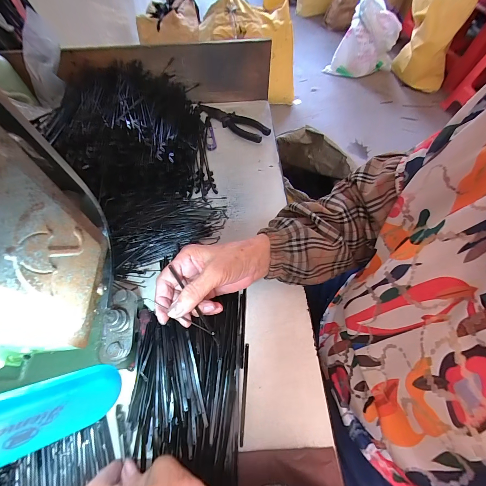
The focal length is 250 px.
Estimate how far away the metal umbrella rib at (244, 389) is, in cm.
28.2
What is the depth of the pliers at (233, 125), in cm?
51.5
